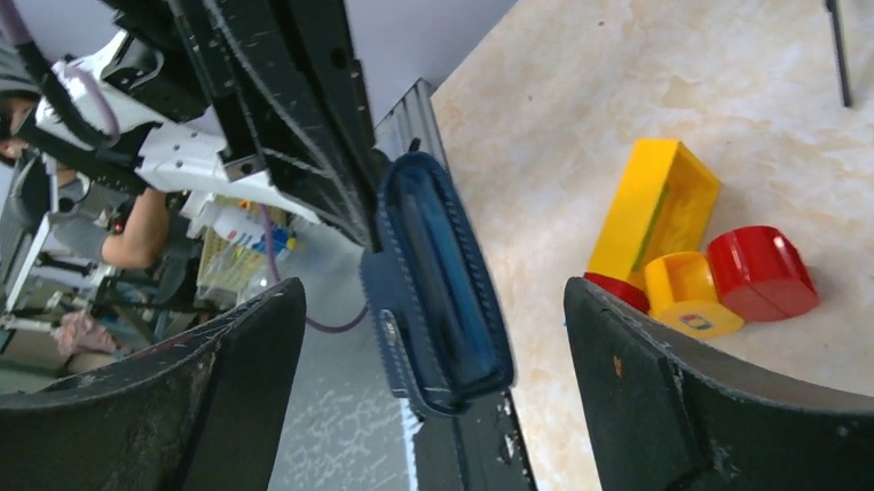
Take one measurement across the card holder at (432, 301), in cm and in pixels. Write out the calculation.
True size ≈ 8.3 cm
Edge pixels: (394, 161), (462, 411)
Size in the image = √((462 - 394)² + (411 - 161)²) = 259 px
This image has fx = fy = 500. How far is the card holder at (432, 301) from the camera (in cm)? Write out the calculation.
Depth = focal length × true size / size in the image = 500 × 8.3 / 259 = 16.0 cm
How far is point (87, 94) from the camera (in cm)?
37.2
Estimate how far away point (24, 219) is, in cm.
62.3
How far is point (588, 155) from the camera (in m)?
0.451
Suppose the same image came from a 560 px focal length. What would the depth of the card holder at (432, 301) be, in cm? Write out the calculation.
Depth = focal length × true size / size in the image = 560 × 8.3 / 259 = 17.9 cm
